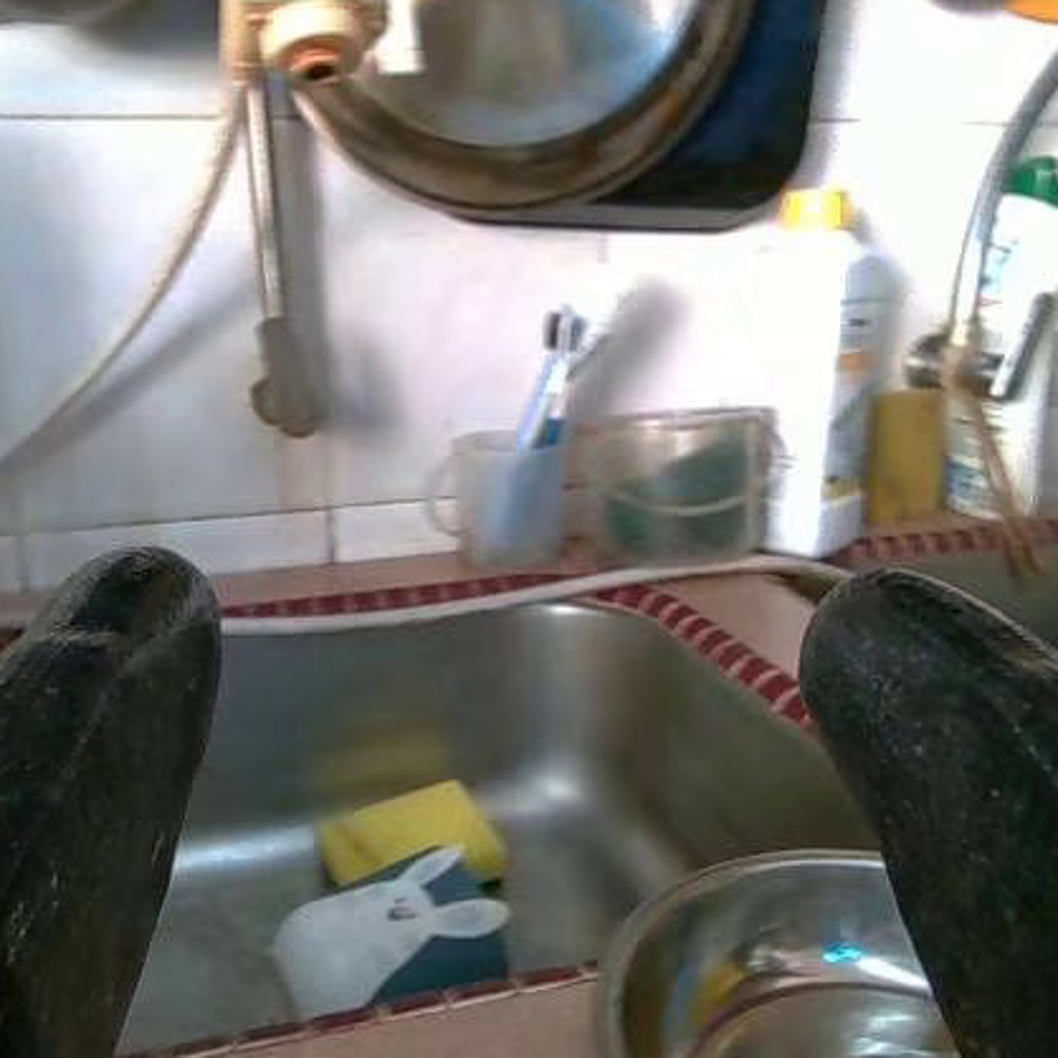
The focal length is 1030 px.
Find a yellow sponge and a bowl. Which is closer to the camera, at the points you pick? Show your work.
Yellow sponge: pixel (431, 816), depth: about 60.8 cm
Bowl: pixel (775, 965), depth: about 27.7 cm
Depths: 27.7 < 60.8
Closer: bowl
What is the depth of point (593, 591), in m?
0.617
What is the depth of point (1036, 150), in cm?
73.6
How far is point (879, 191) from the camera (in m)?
0.710
